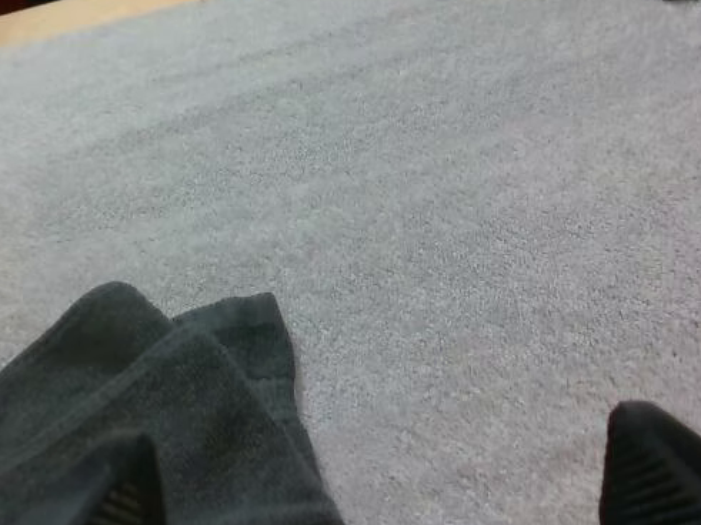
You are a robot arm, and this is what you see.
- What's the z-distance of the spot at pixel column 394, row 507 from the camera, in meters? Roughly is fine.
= 0.32
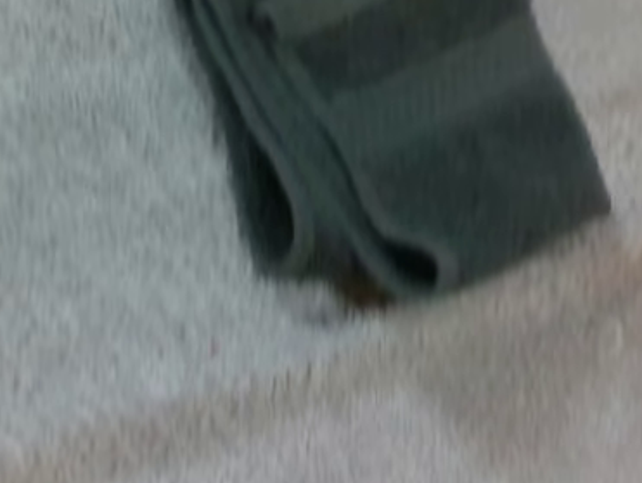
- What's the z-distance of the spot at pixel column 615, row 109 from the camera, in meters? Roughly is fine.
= 0.48
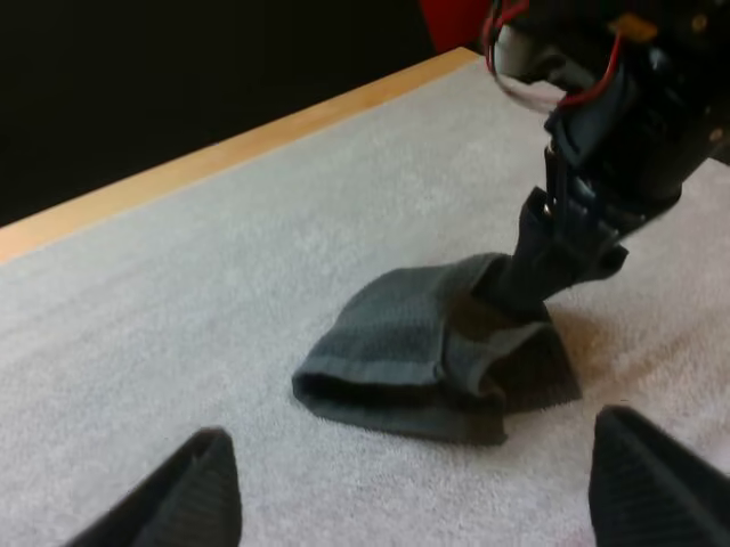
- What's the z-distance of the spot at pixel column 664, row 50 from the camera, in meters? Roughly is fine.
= 0.26
